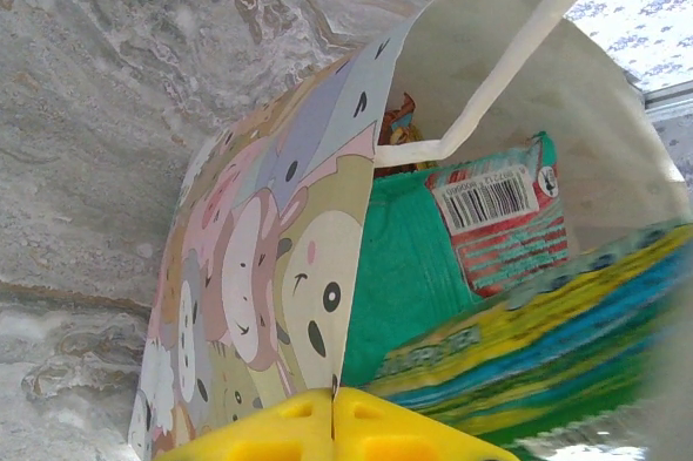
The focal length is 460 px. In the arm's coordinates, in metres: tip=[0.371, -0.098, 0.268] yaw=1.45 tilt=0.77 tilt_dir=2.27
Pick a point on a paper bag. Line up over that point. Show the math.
Paper bag: at (248, 330)
Going straight down, the gripper lands at: (262, 384)
Offset right in the image: about 0.006 m (measured parallel to the ground, though from here the point appears left of the landing spot)
Offset up in the image: about 0.012 m
Image right, in the arm's axes = (cos(yaw), sin(yaw)) = (cos(1.45), sin(1.45)) = (0.121, 0.993)
Image up, in the arm's axes = (-sin(yaw), cos(yaw)) = (-0.993, 0.121)
Move = offset right * image right + offset up * image up = 0.006 * (0.121, 0.993) + 0.012 * (-0.993, 0.121) = (-0.011, 0.007) m
New position = tip + move = (0.371, -0.098) + (-0.011, 0.007) = (0.360, -0.091) m
Distance to move = sqrt((-0.011)^2 + 0.007^2) = 0.013 m
Lined up before the move (within 0.02 m)? 0.013 < 0.02, so yes
